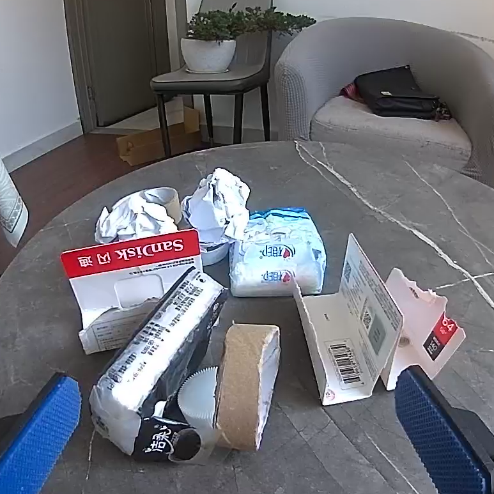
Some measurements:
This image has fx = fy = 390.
Q1. Swinging the camera to the left, is the opened white card package lost from view earlier or later than the middle of the current shot?
A: later
B: earlier
A1. B

Q2. To centre the opened white card package in the shot, which way should the camera pan, right or left?
A: left
B: right
A2. B

Q3. Pulled directly away from the camera, would the black-and-white packet at [160, 346] lead the way ahead of the tissue pack?
A: no
B: yes
A3. A

Q4. For someone looking through this camera's viewfinder, is the red-and-white SanDisk card at [128, 275] on their right or left?
A: left
B: right
A4. A

Q5. Assuming they are the same real size, which would fill less of this camera's frame, the black-and-white packet at [160, 346] or the tissue pack?
A: the black-and-white packet
B: the tissue pack
A5. B

Q6. With fake shallow focus locked on the nearest part of the scene, which of the red-and-white SanDisk card at [128, 275] or the cardboard tape core would look crisper?
A: the cardboard tape core
B: the red-and-white SanDisk card
A6. A

